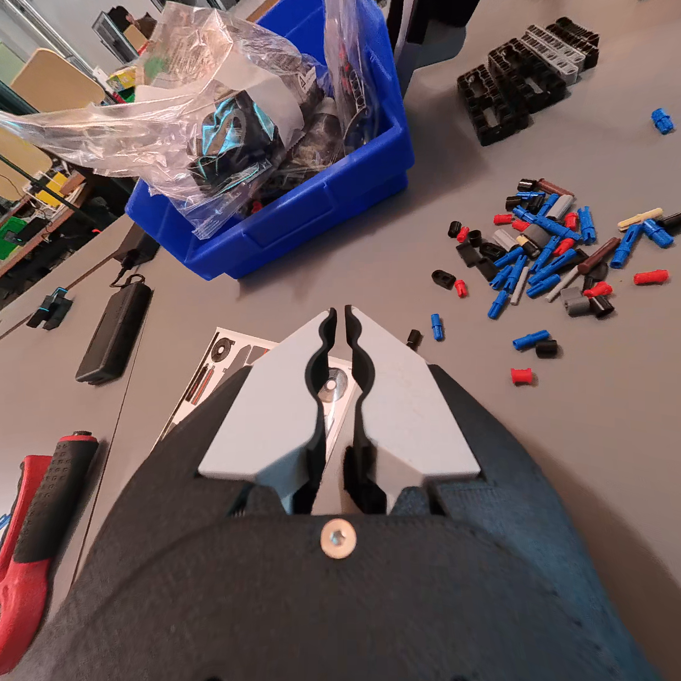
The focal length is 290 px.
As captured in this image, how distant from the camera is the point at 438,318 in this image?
0.168 metres

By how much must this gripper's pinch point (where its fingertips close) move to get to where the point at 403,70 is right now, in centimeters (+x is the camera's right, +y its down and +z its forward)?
(5.6, -22.6, 10.4)

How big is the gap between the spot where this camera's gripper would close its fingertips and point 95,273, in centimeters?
62.2

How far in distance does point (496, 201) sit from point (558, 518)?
0.197 metres

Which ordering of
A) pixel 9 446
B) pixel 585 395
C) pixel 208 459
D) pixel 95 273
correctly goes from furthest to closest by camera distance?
pixel 95 273 → pixel 9 446 → pixel 585 395 → pixel 208 459

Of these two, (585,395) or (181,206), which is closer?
(585,395)

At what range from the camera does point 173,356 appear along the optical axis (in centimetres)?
28.9

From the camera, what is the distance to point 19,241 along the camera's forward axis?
5.968 ft

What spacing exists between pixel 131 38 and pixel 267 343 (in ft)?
18.294

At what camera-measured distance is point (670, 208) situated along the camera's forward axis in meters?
0.142

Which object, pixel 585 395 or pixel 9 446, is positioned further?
pixel 9 446

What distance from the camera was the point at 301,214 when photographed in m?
0.224

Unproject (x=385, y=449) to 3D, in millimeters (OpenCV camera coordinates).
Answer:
(11, 26, 68)

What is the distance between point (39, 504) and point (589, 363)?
1.292ft

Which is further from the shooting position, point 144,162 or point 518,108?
point 518,108

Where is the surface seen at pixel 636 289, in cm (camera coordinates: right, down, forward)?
(13.8, -2.4, 13.3)

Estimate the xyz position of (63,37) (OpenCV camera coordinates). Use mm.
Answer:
(-4804, -5259, 4958)

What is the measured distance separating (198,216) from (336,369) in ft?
0.460

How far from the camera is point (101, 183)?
1634 millimetres

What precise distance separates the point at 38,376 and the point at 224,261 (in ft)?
1.406

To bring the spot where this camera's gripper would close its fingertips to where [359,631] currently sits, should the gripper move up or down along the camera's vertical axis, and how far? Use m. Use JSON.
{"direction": "down", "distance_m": 0.056}

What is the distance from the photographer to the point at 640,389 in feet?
0.385

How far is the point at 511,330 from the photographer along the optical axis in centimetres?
15.1

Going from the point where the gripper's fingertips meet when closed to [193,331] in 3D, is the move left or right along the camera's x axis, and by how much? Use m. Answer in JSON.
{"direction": "left", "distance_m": 0.150}

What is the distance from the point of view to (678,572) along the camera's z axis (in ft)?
0.306

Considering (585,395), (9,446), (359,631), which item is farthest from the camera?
(9,446)

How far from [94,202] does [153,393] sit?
2294 millimetres
